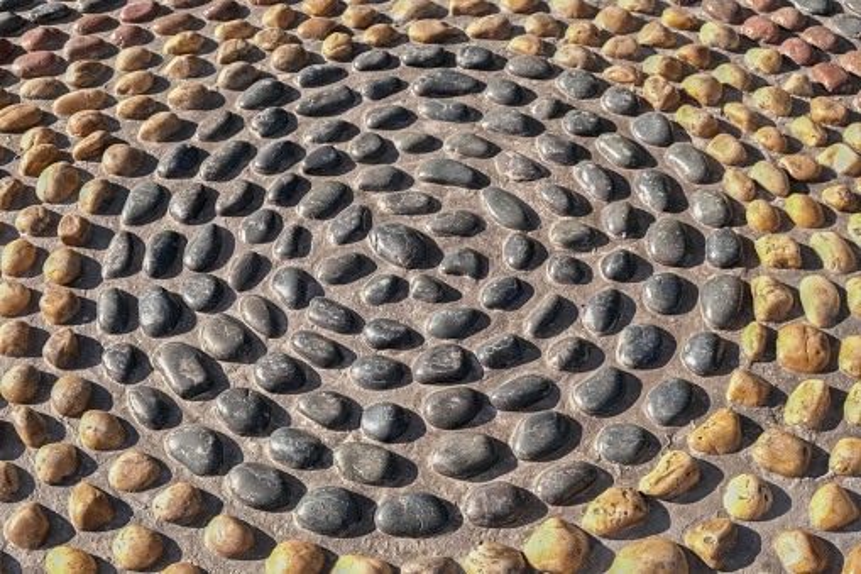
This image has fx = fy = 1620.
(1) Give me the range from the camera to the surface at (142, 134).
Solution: ~1.385 m
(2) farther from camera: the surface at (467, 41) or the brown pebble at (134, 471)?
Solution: the surface at (467, 41)
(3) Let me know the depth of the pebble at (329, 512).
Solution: ~1.150 m
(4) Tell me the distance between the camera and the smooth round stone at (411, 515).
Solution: ~1.148 m
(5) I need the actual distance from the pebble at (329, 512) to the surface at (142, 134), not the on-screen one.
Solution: ~0.411 m
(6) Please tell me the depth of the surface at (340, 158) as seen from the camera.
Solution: ~1.347 m
